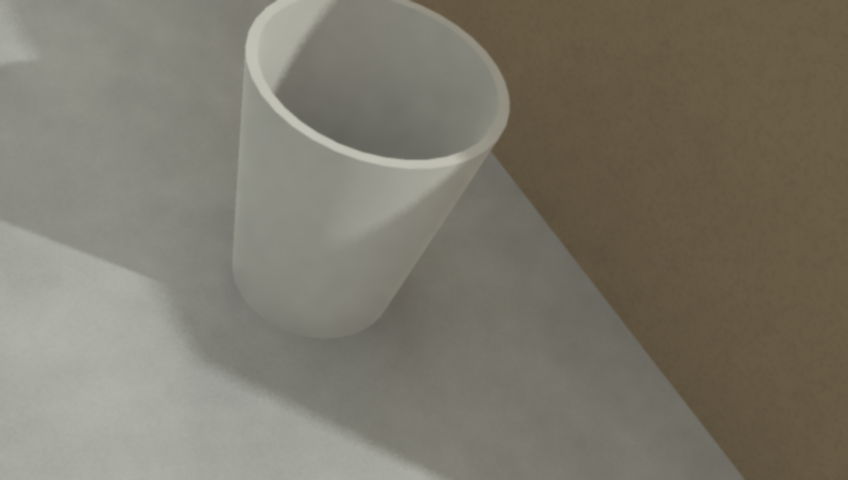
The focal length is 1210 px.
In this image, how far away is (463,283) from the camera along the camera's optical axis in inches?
15.32

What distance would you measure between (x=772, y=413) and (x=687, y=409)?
0.111ft

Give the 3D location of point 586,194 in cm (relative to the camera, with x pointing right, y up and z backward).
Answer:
(5.4, 1.5, -40.0)

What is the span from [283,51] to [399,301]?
8.8 centimetres

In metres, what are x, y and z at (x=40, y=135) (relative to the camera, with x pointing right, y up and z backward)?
(-0.121, 0.033, -0.380)

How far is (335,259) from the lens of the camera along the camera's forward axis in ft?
1.064

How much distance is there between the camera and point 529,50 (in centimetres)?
40.8

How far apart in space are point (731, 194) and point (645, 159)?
3.5 cm

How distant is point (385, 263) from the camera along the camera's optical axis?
33.0 cm

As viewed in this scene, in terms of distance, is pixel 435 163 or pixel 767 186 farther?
pixel 767 186

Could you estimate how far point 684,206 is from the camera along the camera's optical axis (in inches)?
14.32

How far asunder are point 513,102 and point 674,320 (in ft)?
0.319

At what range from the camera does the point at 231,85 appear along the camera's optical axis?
1.384 feet

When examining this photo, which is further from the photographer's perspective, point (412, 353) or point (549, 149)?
point (549, 149)

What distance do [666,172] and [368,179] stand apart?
112mm

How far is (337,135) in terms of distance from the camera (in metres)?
0.367

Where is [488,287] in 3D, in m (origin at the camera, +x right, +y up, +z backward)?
(0.021, -0.015, -0.391)

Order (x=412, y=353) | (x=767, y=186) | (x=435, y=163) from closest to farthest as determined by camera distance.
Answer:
(x=435, y=163), (x=767, y=186), (x=412, y=353)

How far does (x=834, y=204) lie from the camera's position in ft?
1.044

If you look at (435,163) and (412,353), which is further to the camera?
(412,353)

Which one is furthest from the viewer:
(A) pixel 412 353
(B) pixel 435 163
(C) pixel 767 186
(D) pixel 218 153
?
(D) pixel 218 153

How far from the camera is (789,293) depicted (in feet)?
1.107
